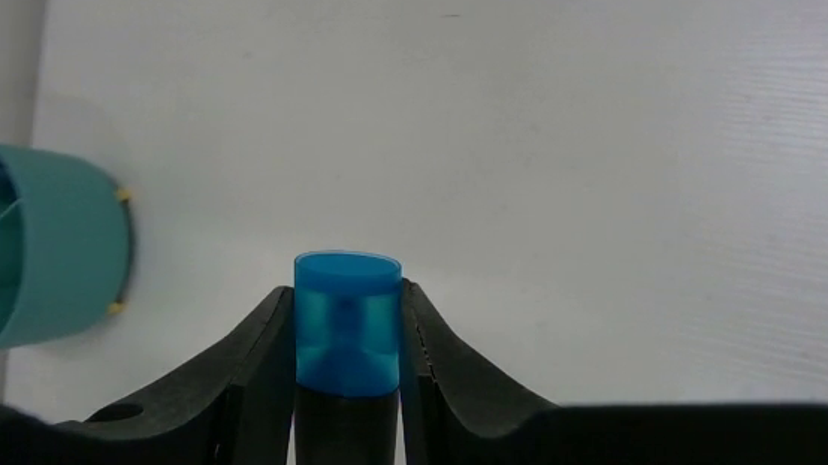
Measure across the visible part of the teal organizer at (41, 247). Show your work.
Real size: about 13.2 cm
Opposite edges: (19, 148), (19, 344)
Size in the image = 344 - 148 = 196 px
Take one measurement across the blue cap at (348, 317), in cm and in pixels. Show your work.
Real size: about 3.4 cm
Opposite edges: (348, 253), (348, 396)
Size in the image = 396 - 253 = 143 px
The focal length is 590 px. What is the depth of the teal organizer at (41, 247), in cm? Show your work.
Distance from the camera = focal length * real size / size in the image = 590 * 13.2 / 196 = 39.7 cm
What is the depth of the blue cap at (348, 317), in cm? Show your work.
Distance from the camera = focal length * real size / size in the image = 590 * 3.4 / 143 = 14.0 cm
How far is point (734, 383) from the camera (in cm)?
26.4
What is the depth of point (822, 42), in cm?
25.3
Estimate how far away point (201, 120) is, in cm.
43.1
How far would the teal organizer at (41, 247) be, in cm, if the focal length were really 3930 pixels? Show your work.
Distance from the camera = focal length * real size / size in the image = 3930 * 13.2 / 196 = 264.7 cm
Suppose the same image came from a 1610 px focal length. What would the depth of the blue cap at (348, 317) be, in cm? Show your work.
Distance from the camera = focal length * real size / size in the image = 1610 * 3.4 / 143 = 38.3 cm
